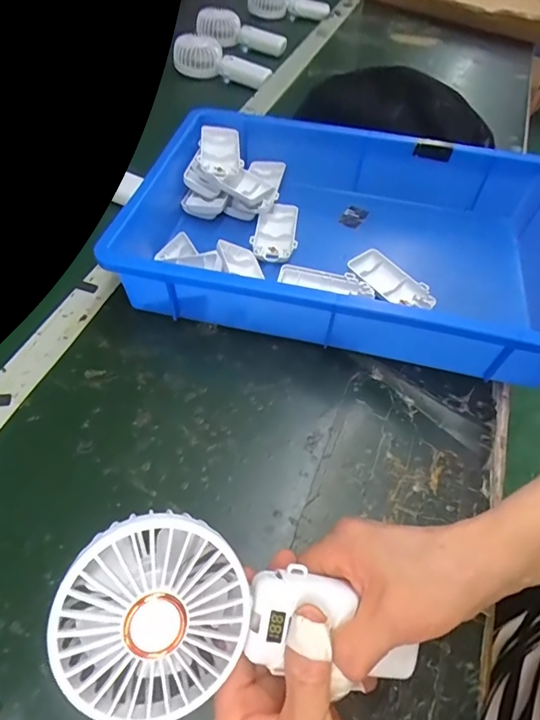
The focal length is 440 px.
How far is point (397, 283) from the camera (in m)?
0.446
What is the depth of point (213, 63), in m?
0.800
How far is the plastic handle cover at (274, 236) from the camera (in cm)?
50.2
